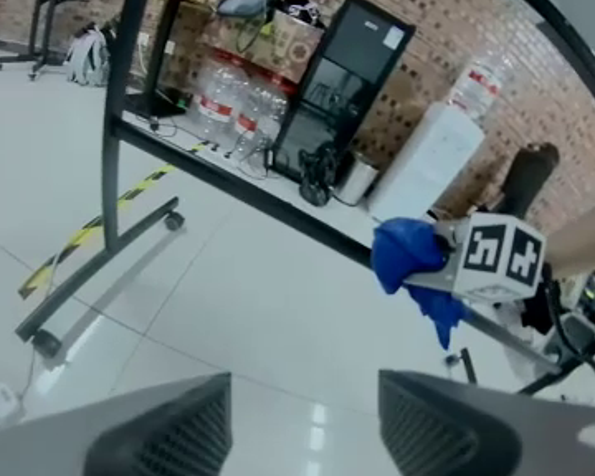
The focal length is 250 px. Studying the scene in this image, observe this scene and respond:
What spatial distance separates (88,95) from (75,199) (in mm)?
1087

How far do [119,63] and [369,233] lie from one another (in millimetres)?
1230

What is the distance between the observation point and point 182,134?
4.035ft

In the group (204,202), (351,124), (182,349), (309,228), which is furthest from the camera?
(351,124)

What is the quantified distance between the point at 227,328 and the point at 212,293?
4.16 inches

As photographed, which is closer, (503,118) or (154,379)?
(154,379)

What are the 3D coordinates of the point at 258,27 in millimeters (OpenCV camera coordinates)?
(-181, -1006, 994)

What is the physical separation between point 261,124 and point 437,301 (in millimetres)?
1192

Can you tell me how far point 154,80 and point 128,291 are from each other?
4.402 ft

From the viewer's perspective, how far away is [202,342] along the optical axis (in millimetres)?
514

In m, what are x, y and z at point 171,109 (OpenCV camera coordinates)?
(-0.792, -0.820, 1.397)

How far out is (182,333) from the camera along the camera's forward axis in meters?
0.509

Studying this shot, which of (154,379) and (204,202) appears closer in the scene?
(154,379)

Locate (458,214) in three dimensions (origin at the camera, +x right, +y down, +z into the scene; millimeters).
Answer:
(1238, -199, 1733)

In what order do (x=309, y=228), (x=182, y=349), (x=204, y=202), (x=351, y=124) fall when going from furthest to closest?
1. (x=351, y=124)
2. (x=204, y=202)
3. (x=182, y=349)
4. (x=309, y=228)

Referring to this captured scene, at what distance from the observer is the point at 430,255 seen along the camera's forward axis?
31.5cm

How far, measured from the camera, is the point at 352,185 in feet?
4.628

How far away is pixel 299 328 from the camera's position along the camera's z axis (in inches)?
26.29

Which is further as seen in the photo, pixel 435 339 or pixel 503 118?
pixel 503 118

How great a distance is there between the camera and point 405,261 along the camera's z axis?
1.072 feet

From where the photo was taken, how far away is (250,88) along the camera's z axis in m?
1.164

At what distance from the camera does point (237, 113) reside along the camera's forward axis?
1.209 metres

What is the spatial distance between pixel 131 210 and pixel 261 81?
35.54 inches
